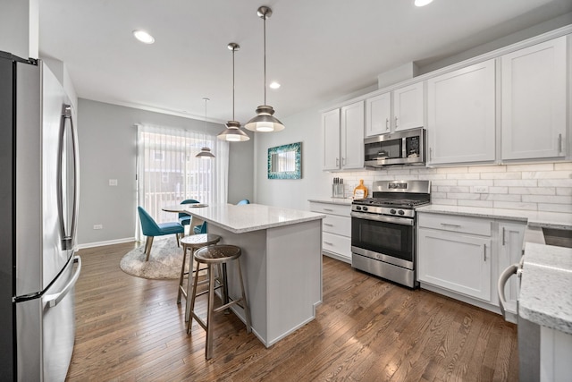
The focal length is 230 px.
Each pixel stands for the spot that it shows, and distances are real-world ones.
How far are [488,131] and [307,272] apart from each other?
2260mm

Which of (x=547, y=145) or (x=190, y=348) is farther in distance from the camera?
(x=547, y=145)

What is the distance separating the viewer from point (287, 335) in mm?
1853

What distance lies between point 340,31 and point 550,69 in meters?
1.83

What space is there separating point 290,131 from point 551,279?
500cm

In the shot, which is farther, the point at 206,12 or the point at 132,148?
the point at 132,148

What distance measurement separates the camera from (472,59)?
94.4 inches

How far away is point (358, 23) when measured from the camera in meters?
2.24

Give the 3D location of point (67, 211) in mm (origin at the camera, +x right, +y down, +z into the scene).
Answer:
(-1298, 122, 1390)

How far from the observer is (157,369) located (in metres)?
1.53

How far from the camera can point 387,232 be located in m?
2.80

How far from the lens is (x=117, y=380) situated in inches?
56.6

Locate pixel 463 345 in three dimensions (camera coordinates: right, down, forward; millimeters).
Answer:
(1313, 1145, 1732)

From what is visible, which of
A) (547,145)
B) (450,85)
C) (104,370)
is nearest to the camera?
(104,370)

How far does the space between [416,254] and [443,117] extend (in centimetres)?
155

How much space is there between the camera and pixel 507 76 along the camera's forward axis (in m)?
2.20

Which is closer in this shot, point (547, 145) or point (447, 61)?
point (547, 145)

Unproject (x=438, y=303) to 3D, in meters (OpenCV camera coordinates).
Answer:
(1.52, 1.12, 2.33)

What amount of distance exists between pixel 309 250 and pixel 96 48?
3267 mm

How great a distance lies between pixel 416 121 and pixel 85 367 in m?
3.74

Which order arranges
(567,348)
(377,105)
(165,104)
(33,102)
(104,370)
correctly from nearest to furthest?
1. (567,348)
2. (33,102)
3. (104,370)
4. (377,105)
5. (165,104)

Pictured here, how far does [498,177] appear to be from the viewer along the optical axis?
2.49 m

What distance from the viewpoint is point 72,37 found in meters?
2.46
